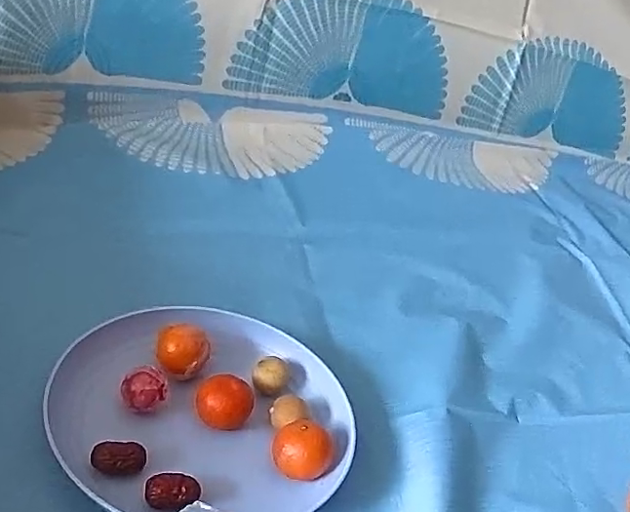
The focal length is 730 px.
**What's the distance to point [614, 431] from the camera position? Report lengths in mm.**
That's 552 mm.

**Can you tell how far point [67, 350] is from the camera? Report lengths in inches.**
Point [67, 350] sits about 18.1 in away.

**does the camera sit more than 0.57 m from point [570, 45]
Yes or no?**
yes

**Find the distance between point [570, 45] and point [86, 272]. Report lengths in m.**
Roughly 0.707 m in a straight line.

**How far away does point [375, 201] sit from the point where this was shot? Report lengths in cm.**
Somewhere near 75.5 cm.

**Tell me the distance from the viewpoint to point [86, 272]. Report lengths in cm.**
That's 57.0 cm.

